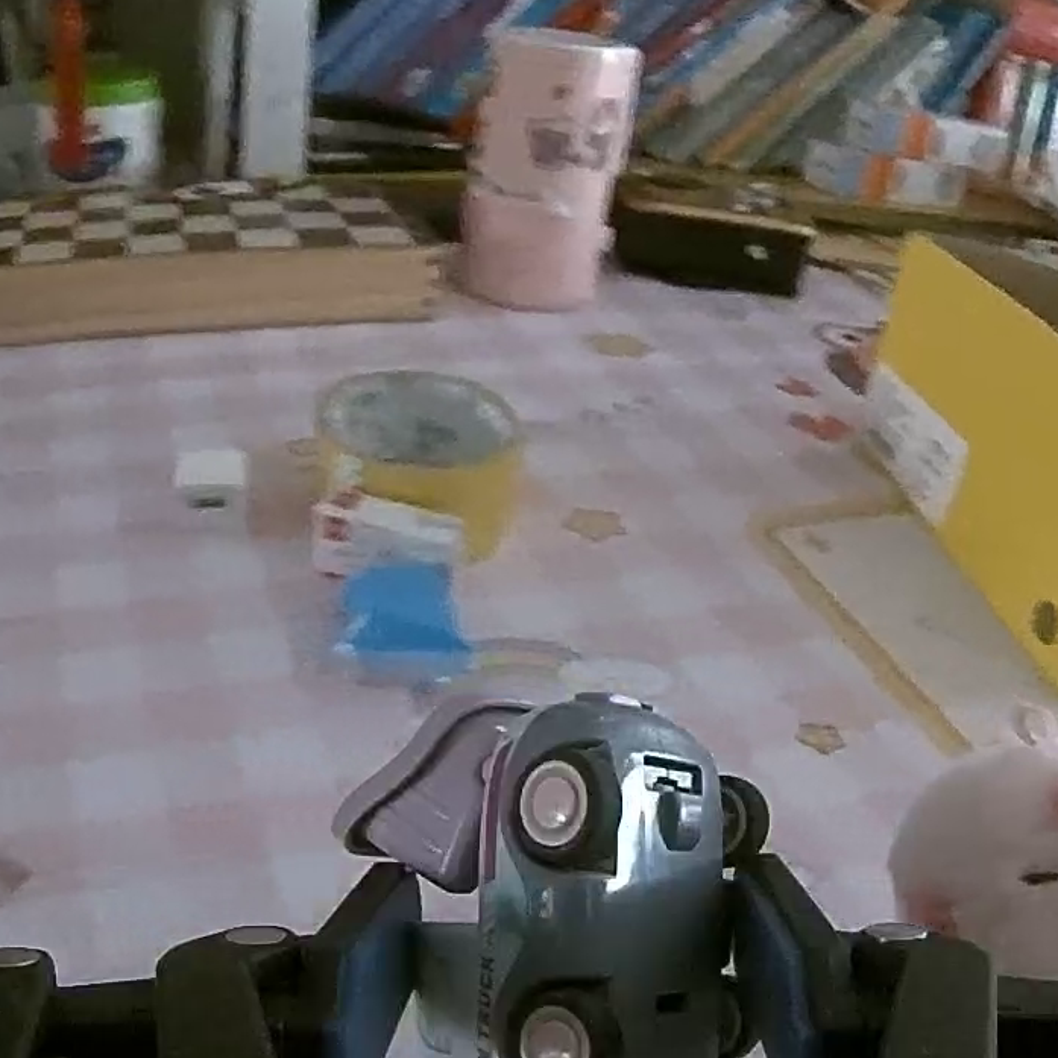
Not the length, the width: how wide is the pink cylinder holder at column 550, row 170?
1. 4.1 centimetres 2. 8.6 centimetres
2.
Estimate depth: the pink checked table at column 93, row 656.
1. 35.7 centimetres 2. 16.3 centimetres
1.
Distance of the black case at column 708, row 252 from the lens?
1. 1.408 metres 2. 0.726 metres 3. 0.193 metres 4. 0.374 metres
2.
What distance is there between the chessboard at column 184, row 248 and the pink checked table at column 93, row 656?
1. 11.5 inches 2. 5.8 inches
1.
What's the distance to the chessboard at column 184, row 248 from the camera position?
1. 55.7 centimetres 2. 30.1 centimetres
1.
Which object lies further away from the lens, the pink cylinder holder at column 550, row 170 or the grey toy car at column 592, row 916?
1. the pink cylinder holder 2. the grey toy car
1.
